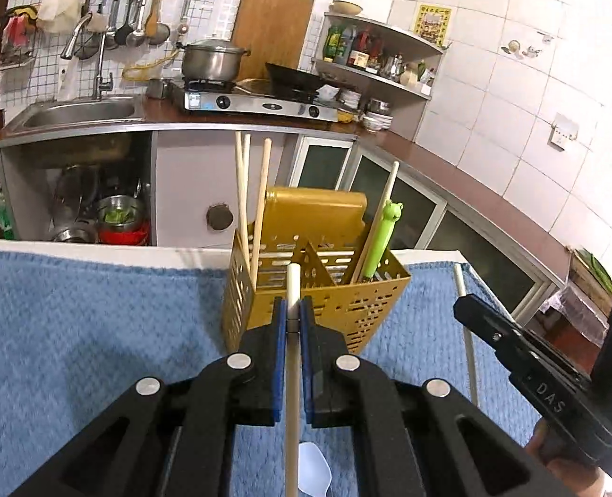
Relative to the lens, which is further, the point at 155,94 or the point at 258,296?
the point at 155,94

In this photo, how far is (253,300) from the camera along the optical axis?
0.201 metres

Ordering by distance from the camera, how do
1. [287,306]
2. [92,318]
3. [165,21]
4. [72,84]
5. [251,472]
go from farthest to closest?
[165,21] → [72,84] → [92,318] → [251,472] → [287,306]

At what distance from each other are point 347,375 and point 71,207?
4.953ft

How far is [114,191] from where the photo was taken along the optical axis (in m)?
1.153

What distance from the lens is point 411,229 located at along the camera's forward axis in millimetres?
1179

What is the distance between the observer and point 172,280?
0.336 metres

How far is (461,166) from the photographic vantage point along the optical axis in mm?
1459

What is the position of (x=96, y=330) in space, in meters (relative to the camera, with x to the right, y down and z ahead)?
(-0.221, 0.091, 0.244)

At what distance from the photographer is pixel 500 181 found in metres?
1.285

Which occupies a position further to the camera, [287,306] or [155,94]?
[155,94]

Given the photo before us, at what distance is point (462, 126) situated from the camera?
4.564ft

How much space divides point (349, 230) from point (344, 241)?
0.015 m

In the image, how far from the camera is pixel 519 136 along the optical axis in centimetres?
113.5

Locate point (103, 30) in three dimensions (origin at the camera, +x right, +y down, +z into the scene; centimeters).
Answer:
(-79.4, -85.5, 69.2)

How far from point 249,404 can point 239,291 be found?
0.566ft

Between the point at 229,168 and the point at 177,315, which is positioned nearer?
the point at 177,315

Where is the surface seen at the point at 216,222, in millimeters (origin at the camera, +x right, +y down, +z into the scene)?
(-398, -116, 1255)

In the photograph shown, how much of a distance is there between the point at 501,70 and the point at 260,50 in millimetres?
1333

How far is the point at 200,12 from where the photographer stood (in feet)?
3.260

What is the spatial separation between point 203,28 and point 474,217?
147.4 cm

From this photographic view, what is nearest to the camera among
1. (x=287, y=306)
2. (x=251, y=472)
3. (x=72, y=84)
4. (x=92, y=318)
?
(x=287, y=306)

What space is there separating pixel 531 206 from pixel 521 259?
0.621 meters
